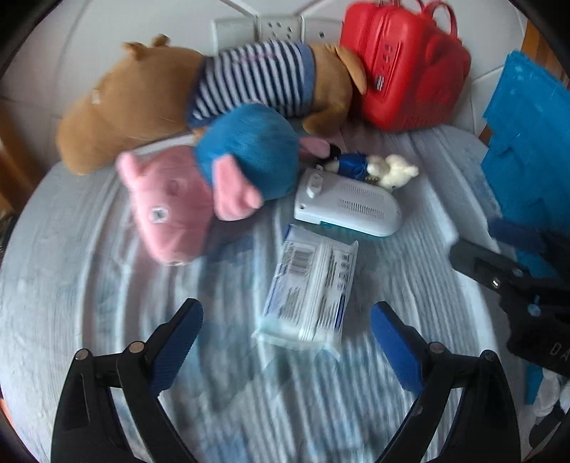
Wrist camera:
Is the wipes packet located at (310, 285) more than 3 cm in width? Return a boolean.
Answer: true
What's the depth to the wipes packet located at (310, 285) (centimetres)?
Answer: 18.1 cm
